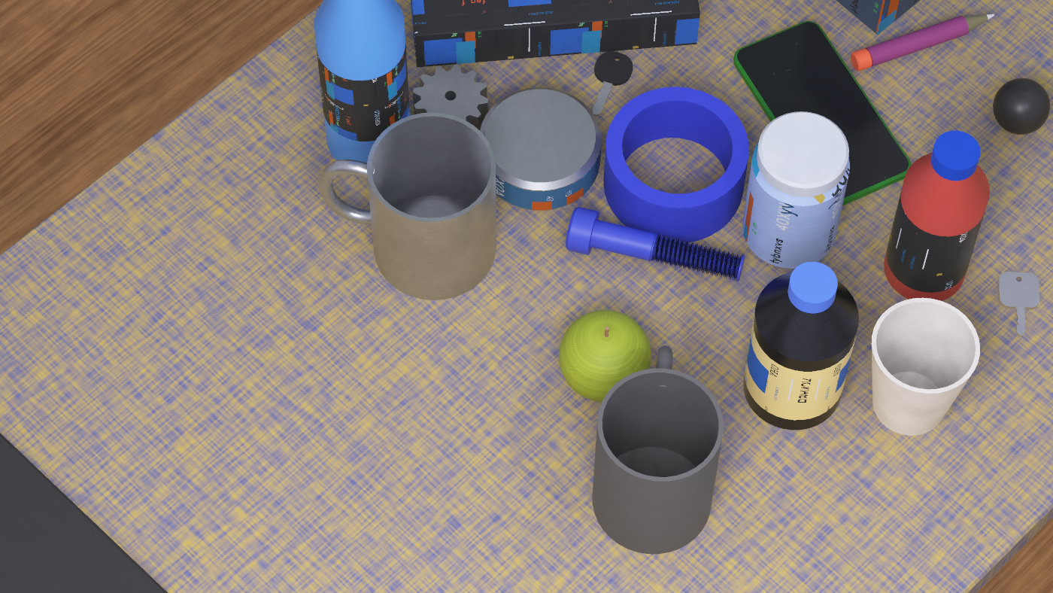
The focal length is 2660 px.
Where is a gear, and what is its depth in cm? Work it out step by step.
Location: (452, 95)
Opposite edges: (420, 85), (487, 102)
Size in pixels = √((487 − 420)² + (102 − 85)²) = 69 px
True size ≈ 4.9 cm
Distance from the camera = focal length × true size / size in pixels = 2660 × 4.9 / 69 = 188.9 cm
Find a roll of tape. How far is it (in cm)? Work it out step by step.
Location: (687, 123)
Opposite edges: (664, 236), (686, 87)
Size in pixels = √((686 − 664)² + (236 − 87)²) = 151 px
True size ≈ 10.7 cm
Distance from the camera = focal length × true size / size in pixels = 2660 × 10.7 / 151 = 188.5 cm
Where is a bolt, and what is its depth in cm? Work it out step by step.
Location: (646, 245)
Opposite edges: (568, 227), (741, 268)
Size in pixels = √((741 − 568)² + (268 − 227)²) = 178 px
True size ≈ 12.1 cm
Distance from the camera = focal length × true size / size in pixels = 2660 × 12.1 / 178 = 180.8 cm
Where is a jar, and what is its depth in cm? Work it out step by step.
Location: (796, 190)
Opposite edges: (749, 179), (843, 199)
Size in pixels = √((843 − 749)² + (199 − 179)²) = 96 px
True size ≈ 6.4 cm
Distance from the camera = focal length × true size / size in pixels = 2660 × 6.4 / 96 = 177.3 cm
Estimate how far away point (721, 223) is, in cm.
184.5
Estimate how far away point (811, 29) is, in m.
1.92
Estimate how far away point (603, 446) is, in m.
1.65
